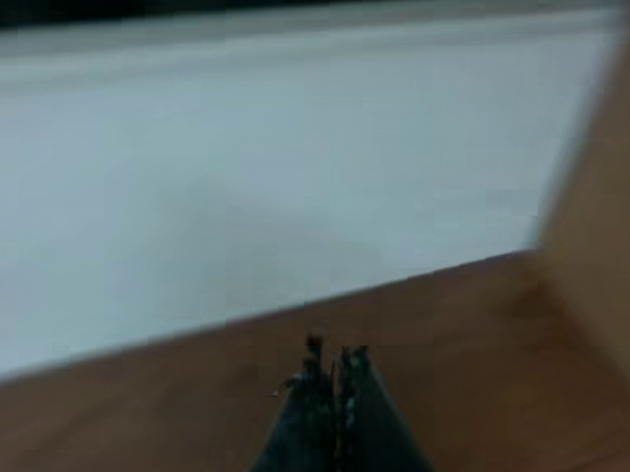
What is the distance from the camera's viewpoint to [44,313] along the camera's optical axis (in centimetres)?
57.5

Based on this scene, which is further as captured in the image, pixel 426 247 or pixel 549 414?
pixel 426 247

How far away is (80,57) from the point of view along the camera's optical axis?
16.61 inches

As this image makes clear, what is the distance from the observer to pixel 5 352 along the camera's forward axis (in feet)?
1.94

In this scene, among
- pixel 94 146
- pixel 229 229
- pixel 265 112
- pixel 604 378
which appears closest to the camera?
pixel 94 146

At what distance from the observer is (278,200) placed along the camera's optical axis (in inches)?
23.40

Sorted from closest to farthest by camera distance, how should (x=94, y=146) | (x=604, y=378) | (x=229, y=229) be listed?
(x=94, y=146)
(x=229, y=229)
(x=604, y=378)

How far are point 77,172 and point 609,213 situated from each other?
1.990 feet

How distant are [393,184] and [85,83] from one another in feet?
1.17

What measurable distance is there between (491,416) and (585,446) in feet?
0.35

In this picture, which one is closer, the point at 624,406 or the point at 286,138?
the point at 286,138

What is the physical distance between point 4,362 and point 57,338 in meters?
0.06

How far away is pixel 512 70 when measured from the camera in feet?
1.93

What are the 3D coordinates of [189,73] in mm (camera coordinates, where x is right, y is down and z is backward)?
(-111, -144, -463)

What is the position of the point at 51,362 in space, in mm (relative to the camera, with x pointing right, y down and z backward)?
(-308, 148, -624)

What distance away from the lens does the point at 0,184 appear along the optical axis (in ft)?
1.53

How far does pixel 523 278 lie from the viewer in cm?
79.0

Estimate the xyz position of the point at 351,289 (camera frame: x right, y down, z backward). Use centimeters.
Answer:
(5.2, 7.4, -74.0)

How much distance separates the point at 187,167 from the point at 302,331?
0.939ft

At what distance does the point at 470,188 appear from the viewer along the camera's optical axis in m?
0.69

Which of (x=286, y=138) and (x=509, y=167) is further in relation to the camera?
(x=509, y=167)

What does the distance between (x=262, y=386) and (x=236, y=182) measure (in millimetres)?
254

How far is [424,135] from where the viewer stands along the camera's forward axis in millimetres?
609
